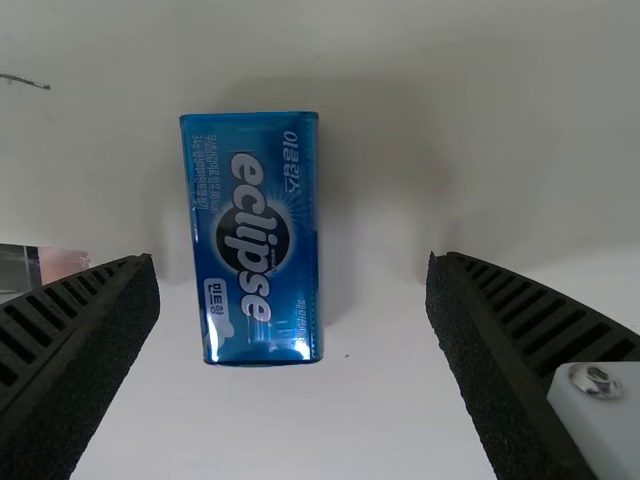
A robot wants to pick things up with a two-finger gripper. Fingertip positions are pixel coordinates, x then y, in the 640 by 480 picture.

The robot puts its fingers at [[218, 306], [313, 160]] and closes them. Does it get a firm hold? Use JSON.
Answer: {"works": false, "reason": "too_narrow"}

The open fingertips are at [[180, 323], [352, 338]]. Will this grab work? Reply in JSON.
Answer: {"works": true}

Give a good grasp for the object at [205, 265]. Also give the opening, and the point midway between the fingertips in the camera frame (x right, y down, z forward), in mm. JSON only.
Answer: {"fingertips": [[173, 238], [353, 235]], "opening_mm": 59, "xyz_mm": [-19, -1, 129]}

